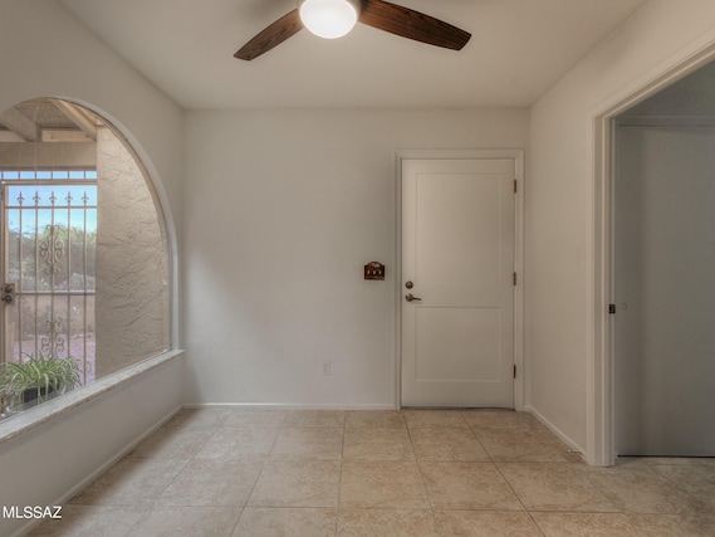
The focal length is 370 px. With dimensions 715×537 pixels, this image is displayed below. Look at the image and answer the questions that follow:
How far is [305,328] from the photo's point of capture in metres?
2.96

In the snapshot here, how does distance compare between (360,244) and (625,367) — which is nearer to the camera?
(625,367)

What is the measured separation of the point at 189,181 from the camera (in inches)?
116

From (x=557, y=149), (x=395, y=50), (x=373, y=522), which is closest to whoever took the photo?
(x=373, y=522)

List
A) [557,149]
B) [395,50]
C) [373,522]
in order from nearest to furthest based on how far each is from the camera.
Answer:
[373,522] < [395,50] < [557,149]

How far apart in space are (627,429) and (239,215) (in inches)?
118

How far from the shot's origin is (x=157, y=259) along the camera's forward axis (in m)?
2.83

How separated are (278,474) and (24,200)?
2.03 m

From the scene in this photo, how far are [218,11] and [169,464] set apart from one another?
244 cm

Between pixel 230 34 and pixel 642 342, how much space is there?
2935 mm

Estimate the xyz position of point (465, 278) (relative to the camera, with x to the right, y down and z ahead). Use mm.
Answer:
(852, 79, 2949)

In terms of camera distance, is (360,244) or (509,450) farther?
(360,244)

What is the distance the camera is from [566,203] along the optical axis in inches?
95.4

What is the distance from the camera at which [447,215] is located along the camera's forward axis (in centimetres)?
294

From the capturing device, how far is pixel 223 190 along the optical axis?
295cm

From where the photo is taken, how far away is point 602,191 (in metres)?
2.11

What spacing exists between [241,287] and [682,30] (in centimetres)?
291

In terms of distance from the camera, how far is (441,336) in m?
2.96

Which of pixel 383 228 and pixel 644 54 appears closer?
pixel 644 54

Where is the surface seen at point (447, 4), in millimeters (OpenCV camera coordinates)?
(429, -1252, 1772)

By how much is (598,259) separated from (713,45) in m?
1.05

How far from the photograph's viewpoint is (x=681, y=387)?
222cm

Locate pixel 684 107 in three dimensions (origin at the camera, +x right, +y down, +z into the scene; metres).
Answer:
(1.90, -0.94, 2.19)
